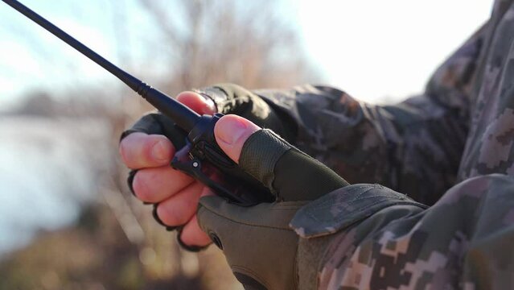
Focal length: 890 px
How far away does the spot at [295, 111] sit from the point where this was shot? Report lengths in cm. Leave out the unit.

73.6

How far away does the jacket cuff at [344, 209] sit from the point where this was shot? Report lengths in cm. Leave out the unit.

51.3

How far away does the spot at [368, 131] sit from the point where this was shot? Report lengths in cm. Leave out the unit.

76.7

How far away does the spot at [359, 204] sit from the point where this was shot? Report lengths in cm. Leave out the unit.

51.5

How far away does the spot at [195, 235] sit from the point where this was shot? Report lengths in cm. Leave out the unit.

68.1

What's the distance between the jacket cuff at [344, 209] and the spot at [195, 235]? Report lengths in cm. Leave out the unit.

19.7

